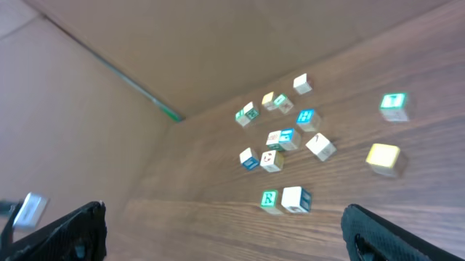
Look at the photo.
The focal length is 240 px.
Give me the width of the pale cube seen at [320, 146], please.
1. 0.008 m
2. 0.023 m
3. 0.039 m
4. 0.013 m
3
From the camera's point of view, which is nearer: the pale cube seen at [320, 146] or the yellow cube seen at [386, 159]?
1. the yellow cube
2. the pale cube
1
